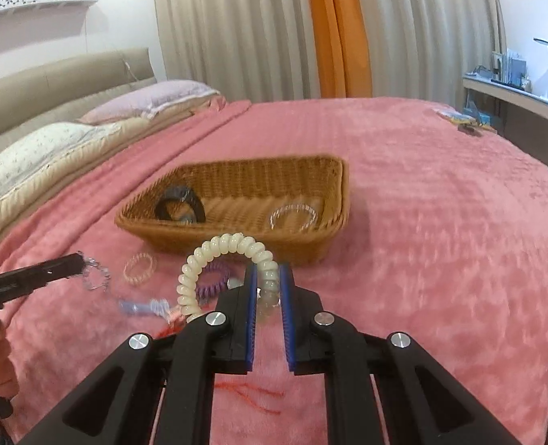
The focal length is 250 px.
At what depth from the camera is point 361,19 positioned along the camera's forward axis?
132.9 cm

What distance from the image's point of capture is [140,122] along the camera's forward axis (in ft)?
2.529

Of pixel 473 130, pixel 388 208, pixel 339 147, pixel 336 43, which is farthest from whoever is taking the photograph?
pixel 336 43

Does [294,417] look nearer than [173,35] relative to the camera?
Yes

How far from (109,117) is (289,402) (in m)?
1.112

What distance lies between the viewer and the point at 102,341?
0.187 meters

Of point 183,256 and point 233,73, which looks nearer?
point 183,256

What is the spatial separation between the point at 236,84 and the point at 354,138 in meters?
1.660

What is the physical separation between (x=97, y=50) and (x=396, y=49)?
7.182 feet

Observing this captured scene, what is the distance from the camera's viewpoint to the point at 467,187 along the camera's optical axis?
327 millimetres

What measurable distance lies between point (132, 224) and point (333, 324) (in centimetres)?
26.6

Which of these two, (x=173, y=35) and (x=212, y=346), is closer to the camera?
(x=212, y=346)

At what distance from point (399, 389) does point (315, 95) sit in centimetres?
202.5

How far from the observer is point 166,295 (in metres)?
0.241

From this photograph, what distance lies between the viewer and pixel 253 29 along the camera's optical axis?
1527mm

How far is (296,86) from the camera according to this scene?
1.741 meters

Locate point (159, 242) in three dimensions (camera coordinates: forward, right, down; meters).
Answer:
(0.282, -0.140, 0.026)

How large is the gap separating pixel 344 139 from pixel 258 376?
55.9cm

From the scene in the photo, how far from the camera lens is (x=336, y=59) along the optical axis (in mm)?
1539

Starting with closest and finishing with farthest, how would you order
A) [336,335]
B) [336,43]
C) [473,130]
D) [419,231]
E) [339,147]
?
[336,335] < [419,231] < [339,147] < [473,130] < [336,43]

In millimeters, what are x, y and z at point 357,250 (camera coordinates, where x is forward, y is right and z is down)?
(259, 90, 30)

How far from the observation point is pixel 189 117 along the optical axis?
103.8 cm

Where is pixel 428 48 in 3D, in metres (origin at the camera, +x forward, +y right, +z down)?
(1.296, 1.223, -1.329)
